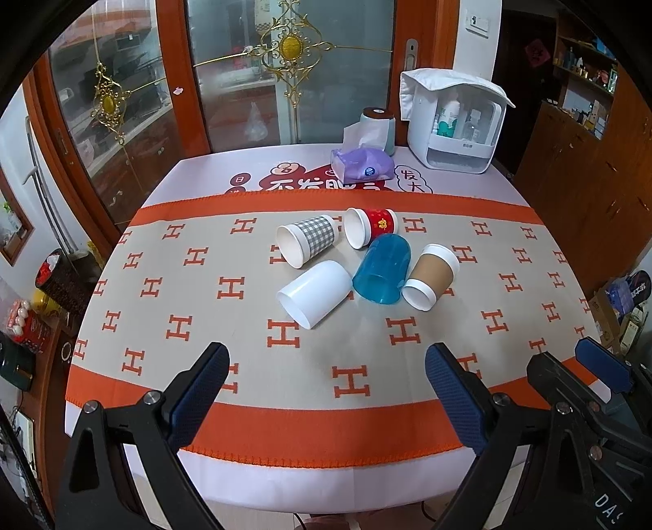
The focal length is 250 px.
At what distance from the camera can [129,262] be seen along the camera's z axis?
0.42m

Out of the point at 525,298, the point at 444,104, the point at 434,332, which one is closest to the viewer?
the point at 434,332

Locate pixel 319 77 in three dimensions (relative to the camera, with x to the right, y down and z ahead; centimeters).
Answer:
(-1.5, -59.1, 57.1)

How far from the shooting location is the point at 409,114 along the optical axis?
628 mm

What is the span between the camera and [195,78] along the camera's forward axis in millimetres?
505

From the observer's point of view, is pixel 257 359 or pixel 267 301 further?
pixel 267 301

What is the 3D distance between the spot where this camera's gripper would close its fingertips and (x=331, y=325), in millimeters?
225

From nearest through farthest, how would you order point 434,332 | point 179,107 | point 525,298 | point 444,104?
point 434,332 → point 525,298 → point 444,104 → point 179,107

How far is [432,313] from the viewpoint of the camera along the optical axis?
0.36 metres

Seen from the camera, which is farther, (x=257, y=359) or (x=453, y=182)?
(x=453, y=182)

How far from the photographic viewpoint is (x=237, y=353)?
324 mm

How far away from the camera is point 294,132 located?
0.72 metres

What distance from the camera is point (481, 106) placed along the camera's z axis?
466 millimetres

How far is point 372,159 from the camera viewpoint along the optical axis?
537 mm

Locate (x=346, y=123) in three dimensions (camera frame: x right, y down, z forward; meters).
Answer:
(0.072, -0.503, 0.710)

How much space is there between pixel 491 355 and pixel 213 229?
55.7 cm

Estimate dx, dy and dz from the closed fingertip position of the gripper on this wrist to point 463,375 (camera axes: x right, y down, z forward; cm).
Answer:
(5.3, 0.3, -5.0)

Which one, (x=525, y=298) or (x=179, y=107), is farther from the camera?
(x=179, y=107)

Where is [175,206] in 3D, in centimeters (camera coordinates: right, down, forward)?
(-37.8, -17.8, 53.4)

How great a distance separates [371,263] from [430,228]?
0.699ft

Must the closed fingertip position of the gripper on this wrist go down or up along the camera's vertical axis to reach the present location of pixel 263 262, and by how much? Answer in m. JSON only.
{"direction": "up", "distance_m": 0.059}

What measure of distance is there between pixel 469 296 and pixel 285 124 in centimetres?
72.1

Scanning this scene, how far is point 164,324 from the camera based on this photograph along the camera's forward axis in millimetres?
345

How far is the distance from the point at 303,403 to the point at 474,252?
0.41m

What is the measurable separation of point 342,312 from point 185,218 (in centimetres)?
41.6

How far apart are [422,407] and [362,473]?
11.6 cm

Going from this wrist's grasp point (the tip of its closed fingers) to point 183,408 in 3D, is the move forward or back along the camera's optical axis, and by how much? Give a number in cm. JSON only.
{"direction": "back", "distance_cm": 6.2}
